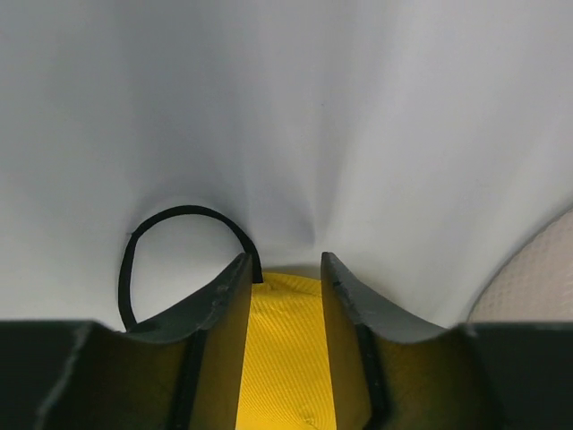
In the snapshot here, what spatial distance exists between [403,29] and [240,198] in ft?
0.275

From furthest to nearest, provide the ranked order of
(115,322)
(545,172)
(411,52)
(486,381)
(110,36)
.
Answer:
(545,172), (115,322), (411,52), (110,36), (486,381)

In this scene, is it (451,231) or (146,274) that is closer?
(146,274)

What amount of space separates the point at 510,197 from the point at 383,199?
74 mm

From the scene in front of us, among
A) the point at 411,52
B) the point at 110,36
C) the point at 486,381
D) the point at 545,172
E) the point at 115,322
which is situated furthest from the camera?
the point at 545,172

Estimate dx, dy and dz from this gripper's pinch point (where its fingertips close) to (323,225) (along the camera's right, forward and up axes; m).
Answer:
(0.017, 0.006, 0.014)

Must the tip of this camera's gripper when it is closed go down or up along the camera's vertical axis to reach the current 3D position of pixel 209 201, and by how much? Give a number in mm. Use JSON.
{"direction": "up", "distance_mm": 24}

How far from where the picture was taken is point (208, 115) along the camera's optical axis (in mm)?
118

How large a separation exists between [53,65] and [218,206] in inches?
2.65

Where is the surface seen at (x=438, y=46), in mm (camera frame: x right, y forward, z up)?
(54, 126, 62)

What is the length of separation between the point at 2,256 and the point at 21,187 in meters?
0.030

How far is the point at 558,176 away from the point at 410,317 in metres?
0.153

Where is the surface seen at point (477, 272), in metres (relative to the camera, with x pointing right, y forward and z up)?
(0.110, 0.203, -0.032)

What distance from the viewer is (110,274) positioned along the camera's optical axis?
140 mm

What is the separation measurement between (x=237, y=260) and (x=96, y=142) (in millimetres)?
62

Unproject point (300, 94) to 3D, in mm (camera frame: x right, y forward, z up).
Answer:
(4, 122, 43)

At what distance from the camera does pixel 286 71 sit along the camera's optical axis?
117 mm

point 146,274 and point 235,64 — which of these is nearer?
point 235,64

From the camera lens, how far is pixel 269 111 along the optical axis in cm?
12.3

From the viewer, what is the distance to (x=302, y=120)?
127 mm

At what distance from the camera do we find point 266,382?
0.170m

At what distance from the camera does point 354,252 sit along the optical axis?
16.8 cm

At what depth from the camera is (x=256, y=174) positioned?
0.439 ft

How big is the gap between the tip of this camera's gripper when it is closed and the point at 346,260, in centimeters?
3.6

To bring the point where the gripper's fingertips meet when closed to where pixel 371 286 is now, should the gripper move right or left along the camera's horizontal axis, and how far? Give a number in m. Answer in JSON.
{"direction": "right", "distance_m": 0.045}

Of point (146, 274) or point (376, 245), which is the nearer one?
point (146, 274)

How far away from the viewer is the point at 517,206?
0.597 feet
